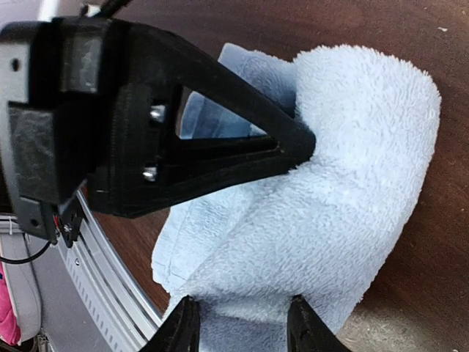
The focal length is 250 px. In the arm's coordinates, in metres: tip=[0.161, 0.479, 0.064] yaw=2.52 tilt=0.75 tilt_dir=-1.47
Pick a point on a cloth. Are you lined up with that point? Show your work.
Cloth: pixel (313, 231)
Spot straight below the gripper: (242, 307)
Offset right in the picture ≈ 0.028 m
Offset up in the picture ≈ 0.032 m
Picture right, in the arm's axes = (cos(yaw), sin(yaw)) = (cos(2.52), sin(2.52)) = (-0.813, 0.582)
Picture up, in the arm's axes = (-sin(yaw), cos(yaw)) = (-0.582, -0.813)
Move = offset right × picture right + offset up × picture up = 0.028 × (-0.813, 0.582) + 0.032 × (-0.582, -0.813) = (-0.041, -0.010) m
New position = tip + move = (0.161, 0.479) + (-0.041, -0.010) = (0.120, 0.469) m
Length of the move = √((-0.041)² + (-0.010)²) = 0.042 m
Lined up (within 0.02 m)? 0.042 ≥ 0.02, so no
